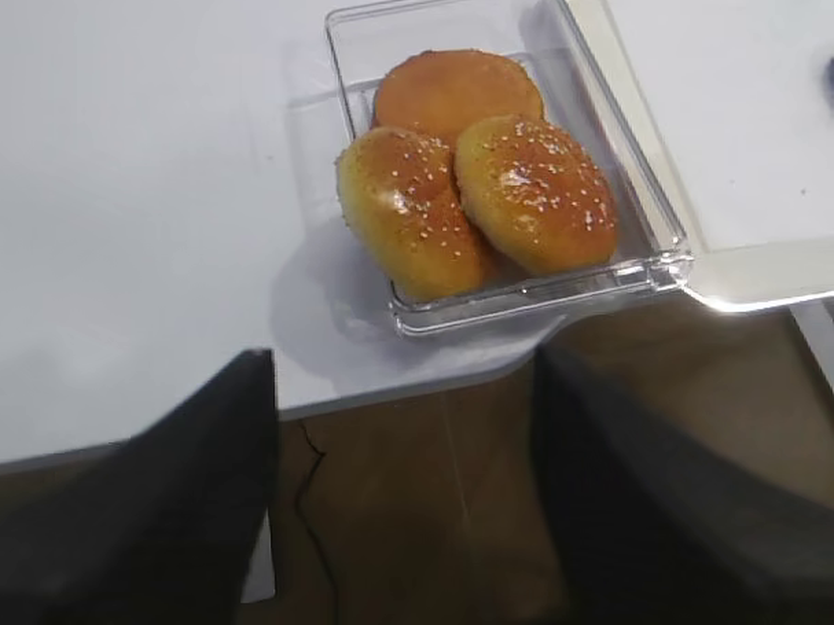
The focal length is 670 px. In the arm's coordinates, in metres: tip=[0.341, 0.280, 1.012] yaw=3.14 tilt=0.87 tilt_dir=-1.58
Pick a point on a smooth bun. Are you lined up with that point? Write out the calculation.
Smooth bun: pixel (456, 89)
Where the gripper would land if it went straight down: (394, 544)
Offset right in the image ≈ 0.036 m
Offset up in the image ≈ 0.224 m
Image right, in the arm's axes = (cos(yaw), sin(yaw)) = (cos(3.14), sin(3.14)) = (-1.000, 0.002)
Image up, in the arm's axes = (-sin(yaw), cos(yaw)) = (-0.002, -1.000)
Move = offset right × image right + offset up × image up = 0.036 × (-1.000, 0.002) + 0.224 × (-0.002, -1.000) = (-0.036, -0.224) m
Goal = tip + move = (0.341, 0.280) + (-0.036, -0.224) = (0.305, 0.056) m
Distance to move = √((-0.036)² + (-0.224)²) = 0.227 m
Lined up (within 0.02 m)? 0.227 ≥ 0.02, so no
